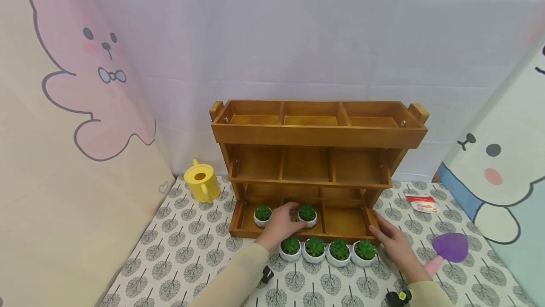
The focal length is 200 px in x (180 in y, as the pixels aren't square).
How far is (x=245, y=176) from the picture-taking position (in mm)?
542

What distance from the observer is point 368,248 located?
1.646 ft

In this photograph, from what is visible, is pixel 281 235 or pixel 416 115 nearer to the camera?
pixel 416 115

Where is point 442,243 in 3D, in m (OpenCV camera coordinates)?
(0.461, 0.273, 0.557)

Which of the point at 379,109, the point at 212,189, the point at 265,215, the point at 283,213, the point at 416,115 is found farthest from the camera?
the point at 212,189

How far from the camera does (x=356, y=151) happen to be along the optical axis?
533 mm

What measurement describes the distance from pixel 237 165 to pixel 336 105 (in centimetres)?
30.6

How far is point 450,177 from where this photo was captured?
2.280 feet

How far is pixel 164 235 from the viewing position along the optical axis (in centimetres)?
61.5

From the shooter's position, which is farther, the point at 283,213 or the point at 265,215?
the point at 265,215

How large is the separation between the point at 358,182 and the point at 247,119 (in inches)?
12.69

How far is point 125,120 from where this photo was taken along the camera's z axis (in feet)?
1.78

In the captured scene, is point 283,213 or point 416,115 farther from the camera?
point 283,213

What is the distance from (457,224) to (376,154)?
14.01 inches

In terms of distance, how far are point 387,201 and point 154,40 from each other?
0.87m

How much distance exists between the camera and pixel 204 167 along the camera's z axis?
67.7 centimetres

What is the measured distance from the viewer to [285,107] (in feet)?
1.59

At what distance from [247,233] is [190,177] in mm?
266

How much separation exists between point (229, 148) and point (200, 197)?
0.27 meters

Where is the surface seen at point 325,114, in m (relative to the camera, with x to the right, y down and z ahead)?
(0.123, -0.104, 0.485)

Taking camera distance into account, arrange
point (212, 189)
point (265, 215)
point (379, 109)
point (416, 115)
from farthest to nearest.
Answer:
1. point (212, 189)
2. point (265, 215)
3. point (379, 109)
4. point (416, 115)

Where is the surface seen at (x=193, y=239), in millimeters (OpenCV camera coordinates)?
(-238, 283, 605)

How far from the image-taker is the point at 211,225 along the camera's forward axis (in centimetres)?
63.7
